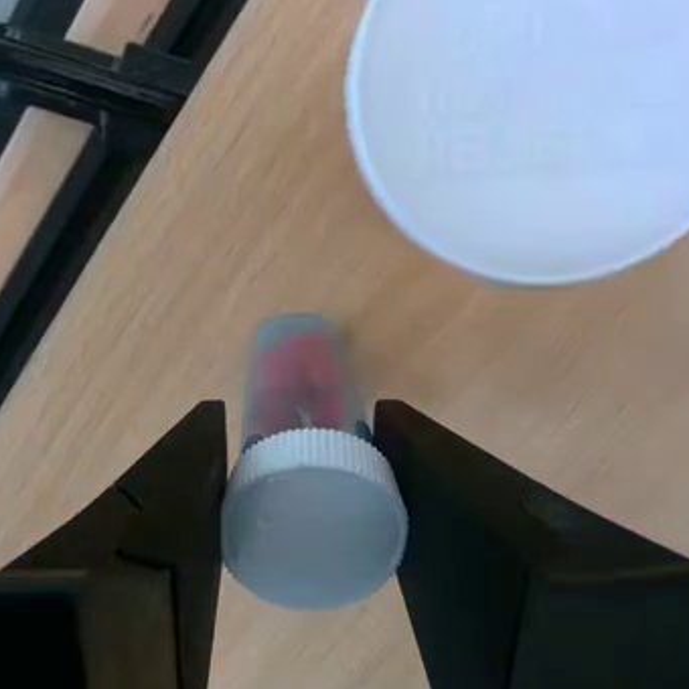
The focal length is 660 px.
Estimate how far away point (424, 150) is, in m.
0.073
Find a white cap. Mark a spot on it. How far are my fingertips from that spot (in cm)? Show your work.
Where the fingertips would meet: at (318, 436), depth ≈ 10.9 cm
White cap: at (313, 511), depth ≈ 8.3 cm
Forward = object depth − fingertip depth = 8.3 − 10.9 = -2.6 cm
Right of the fingertips ≈ -0.3 cm
Down from the fingertips ≈ 0.5 cm
Straight-line distance = √(forward² + right² + down²) = √((-2.6)² + (-0.3)² + 0.5²) = 2.7 cm
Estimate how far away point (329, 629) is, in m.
0.165
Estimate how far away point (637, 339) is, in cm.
14.2
